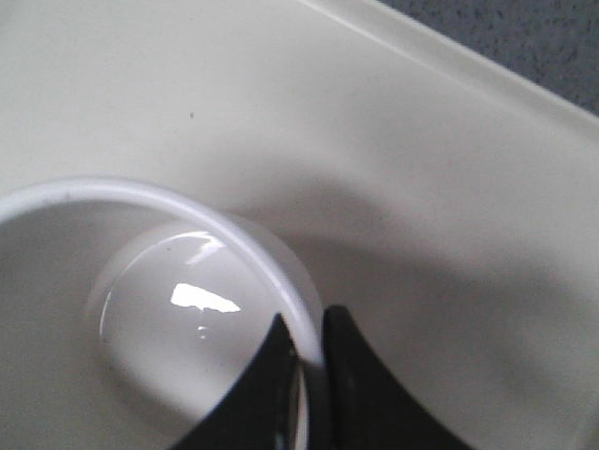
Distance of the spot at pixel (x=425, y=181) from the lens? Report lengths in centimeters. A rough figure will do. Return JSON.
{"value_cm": 20}

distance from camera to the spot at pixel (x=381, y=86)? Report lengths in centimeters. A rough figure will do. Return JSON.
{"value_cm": 21}

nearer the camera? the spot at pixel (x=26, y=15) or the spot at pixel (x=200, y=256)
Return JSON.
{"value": "spot at pixel (x=200, y=256)"}

